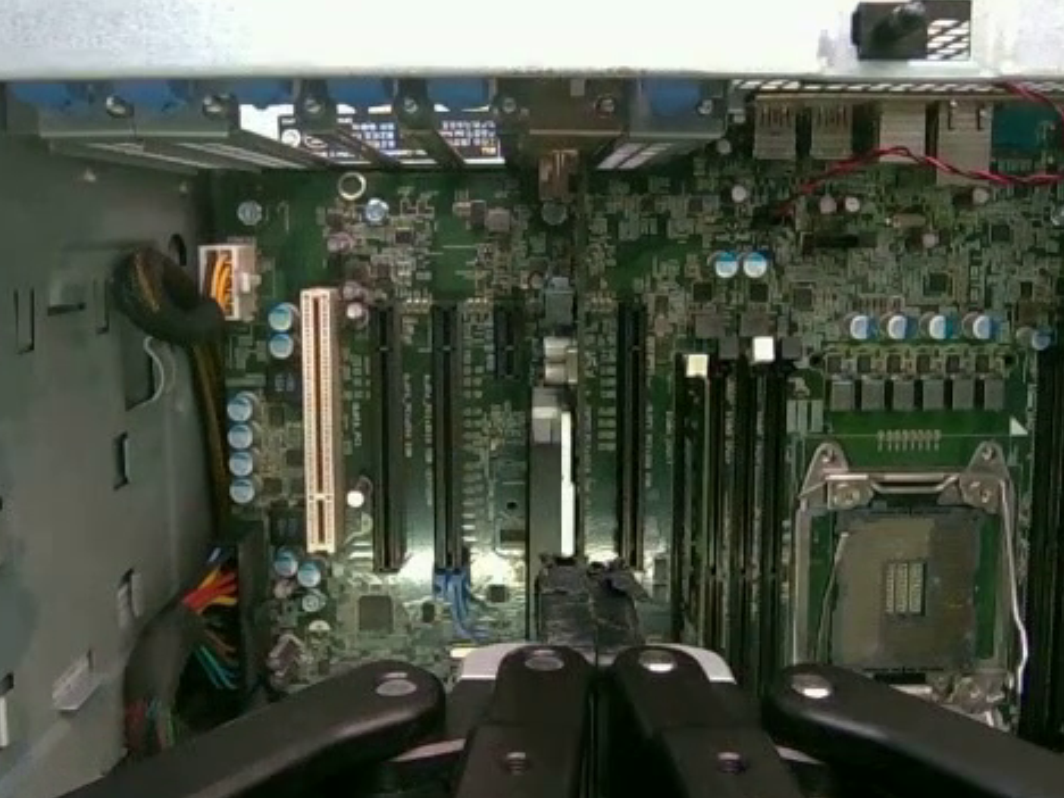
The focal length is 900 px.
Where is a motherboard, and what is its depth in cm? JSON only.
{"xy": [728, 371], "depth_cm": 29.1}
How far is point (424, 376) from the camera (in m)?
0.30
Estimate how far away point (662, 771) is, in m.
0.08
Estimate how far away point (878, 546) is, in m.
0.31
